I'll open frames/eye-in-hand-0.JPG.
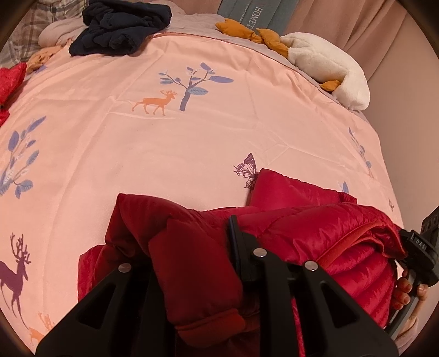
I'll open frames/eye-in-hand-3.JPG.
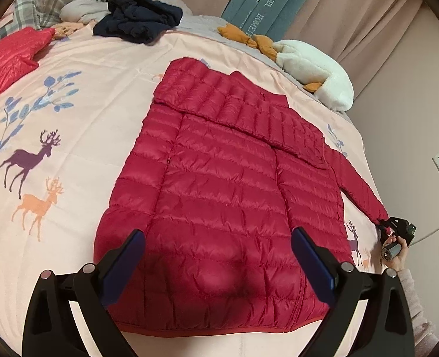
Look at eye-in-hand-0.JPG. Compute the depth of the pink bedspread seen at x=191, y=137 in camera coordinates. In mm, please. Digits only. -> 217
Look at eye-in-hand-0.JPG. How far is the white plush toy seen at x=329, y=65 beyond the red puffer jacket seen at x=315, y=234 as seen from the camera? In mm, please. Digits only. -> 311
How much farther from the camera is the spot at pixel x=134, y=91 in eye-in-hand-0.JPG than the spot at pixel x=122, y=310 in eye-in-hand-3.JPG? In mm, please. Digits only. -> 134
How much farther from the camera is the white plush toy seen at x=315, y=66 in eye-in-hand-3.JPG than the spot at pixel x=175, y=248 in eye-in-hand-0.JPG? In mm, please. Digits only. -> 560
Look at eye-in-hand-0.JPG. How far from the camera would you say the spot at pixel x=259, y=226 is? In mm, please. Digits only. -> 114
